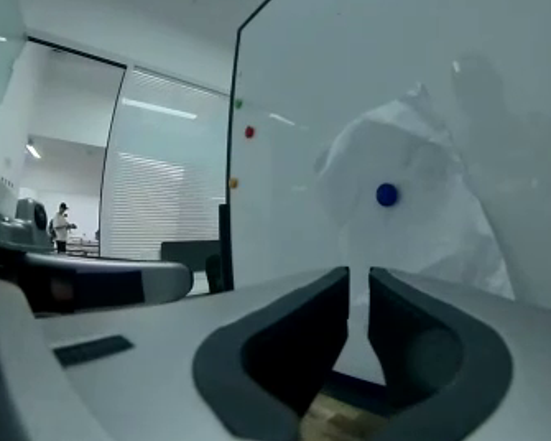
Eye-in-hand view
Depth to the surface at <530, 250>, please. 6.4 in
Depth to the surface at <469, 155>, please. 8.0 in
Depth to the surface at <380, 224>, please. 11.9 in
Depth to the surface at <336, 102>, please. 14.0 in
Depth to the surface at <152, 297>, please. 6.4 in
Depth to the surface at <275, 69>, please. 19.8 in
